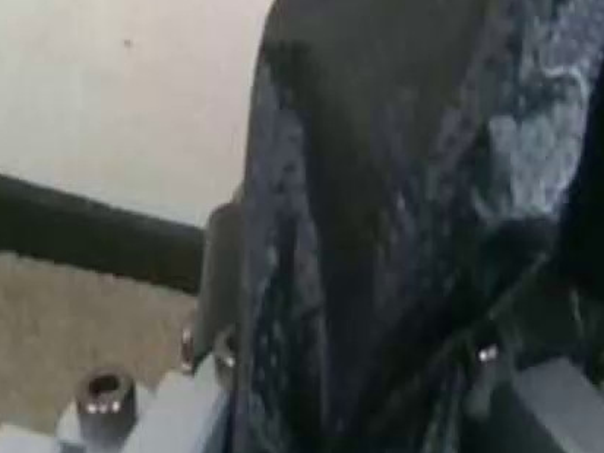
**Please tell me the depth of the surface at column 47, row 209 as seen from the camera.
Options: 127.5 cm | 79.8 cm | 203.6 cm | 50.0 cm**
50.0 cm

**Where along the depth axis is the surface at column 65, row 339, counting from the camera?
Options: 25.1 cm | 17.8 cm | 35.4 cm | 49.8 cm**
49.8 cm

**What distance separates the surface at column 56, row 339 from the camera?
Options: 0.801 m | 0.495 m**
0.495 m

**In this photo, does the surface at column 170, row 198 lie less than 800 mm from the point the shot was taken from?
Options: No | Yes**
Yes

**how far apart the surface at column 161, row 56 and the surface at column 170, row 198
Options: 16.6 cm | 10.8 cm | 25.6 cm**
10.8 cm

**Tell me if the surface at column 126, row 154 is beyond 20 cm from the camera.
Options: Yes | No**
Yes

